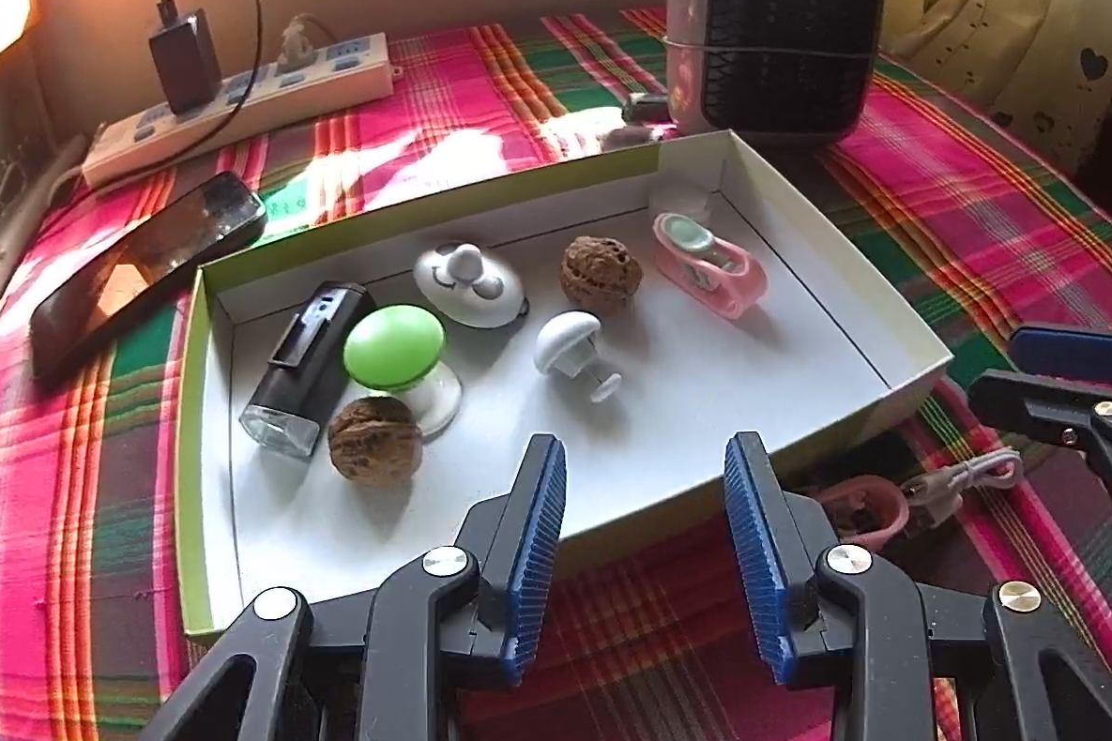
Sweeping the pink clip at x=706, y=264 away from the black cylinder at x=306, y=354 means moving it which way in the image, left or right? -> right
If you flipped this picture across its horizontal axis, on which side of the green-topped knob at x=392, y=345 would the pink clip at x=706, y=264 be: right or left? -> right
